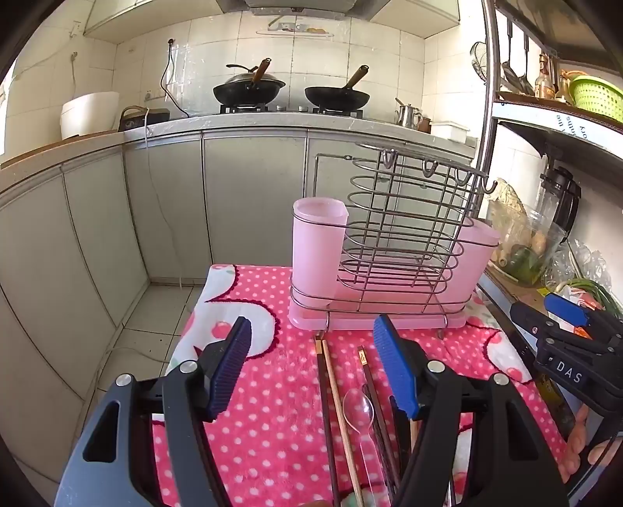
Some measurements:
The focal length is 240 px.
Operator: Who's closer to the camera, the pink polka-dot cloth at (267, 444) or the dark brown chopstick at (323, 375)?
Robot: The pink polka-dot cloth.
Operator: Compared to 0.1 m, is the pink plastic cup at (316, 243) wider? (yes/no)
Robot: No.
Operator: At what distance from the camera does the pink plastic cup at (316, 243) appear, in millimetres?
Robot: Approx. 251 mm.
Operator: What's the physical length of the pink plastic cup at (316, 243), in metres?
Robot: Approx. 0.136 m.
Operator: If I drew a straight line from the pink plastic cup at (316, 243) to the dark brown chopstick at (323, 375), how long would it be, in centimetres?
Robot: Approx. 15.0 cm.
